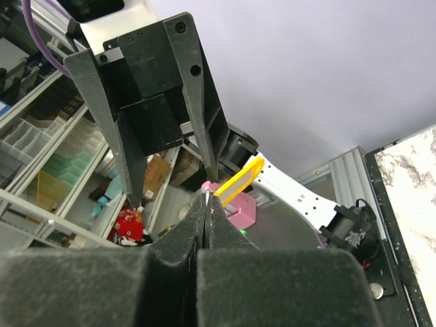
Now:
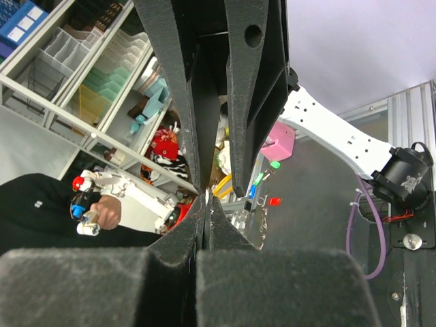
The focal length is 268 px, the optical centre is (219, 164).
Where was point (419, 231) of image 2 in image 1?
[379, 280]
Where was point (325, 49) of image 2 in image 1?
[270, 127]
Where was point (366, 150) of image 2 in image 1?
[314, 208]
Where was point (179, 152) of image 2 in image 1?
[144, 231]
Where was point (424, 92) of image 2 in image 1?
[355, 156]
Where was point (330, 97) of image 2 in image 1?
[281, 165]
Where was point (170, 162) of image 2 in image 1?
[135, 243]
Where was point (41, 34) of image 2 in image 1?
[2, 125]
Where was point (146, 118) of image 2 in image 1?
[108, 200]
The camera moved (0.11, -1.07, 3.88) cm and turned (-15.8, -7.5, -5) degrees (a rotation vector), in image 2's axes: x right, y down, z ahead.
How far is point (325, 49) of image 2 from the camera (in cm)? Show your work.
In image 1: (270, 127)
Lens distortion: small
Corrected for the turn = (270, 127) rotated by (15.8, 7.5, 5) degrees = (320, 51)
Disparity in x = 320 − 325 = -5 px, too small to triangulate
Depth ≈ 62.7 cm
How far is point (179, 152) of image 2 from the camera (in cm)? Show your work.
In image 1: (144, 231)
Lens distortion: small
Corrected for the turn = (144, 231) rotated by (15.8, 7.5, 5) degrees = (180, 150)
Disparity in y = 150 − 152 = -2 px, too small to triangulate
Depth ≈ 209.0 cm
